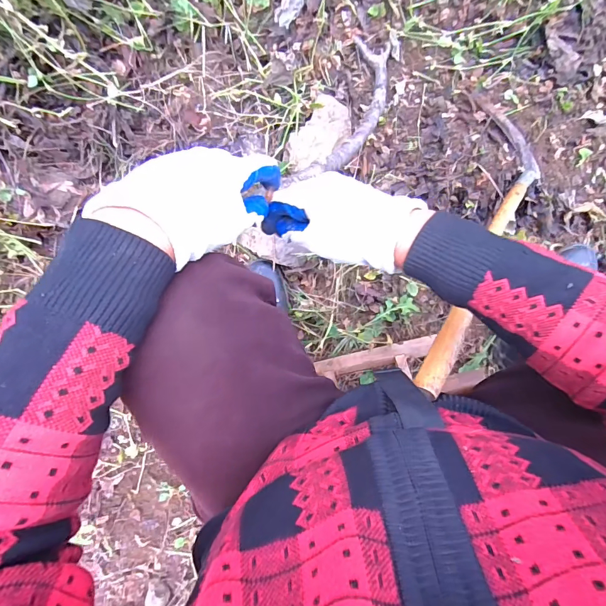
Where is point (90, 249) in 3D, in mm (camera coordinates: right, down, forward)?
(-126, -32, 222)

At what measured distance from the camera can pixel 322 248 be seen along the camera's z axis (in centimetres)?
34.4

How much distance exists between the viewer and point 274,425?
0.330 meters

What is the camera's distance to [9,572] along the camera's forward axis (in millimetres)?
181

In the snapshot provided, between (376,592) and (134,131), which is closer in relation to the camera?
(376,592)

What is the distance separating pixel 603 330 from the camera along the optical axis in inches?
9.40

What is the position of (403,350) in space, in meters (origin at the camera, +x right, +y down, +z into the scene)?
(0.192, 0.090, 0.709)

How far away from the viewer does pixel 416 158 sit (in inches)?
27.44

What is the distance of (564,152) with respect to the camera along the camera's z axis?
0.688 metres

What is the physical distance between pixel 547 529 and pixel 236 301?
0.232 meters

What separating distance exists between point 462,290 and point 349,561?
0.201m

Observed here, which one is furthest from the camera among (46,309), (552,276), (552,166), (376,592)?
(552,166)

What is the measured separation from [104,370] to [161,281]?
6.4 centimetres

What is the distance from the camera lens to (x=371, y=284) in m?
0.719

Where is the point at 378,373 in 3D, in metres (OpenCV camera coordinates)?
(0.081, 0.076, 0.400)

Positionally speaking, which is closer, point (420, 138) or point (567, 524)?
point (567, 524)

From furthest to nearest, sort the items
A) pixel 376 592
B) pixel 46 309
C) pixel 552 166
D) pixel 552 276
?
pixel 552 166 → pixel 552 276 → pixel 46 309 → pixel 376 592

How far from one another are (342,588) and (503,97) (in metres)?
0.827

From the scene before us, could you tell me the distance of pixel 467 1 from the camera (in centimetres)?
74.8

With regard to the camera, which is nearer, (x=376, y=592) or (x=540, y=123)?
(x=376, y=592)

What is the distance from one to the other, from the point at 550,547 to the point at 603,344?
0.138 metres

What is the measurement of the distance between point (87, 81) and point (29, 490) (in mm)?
708

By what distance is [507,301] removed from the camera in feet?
0.891
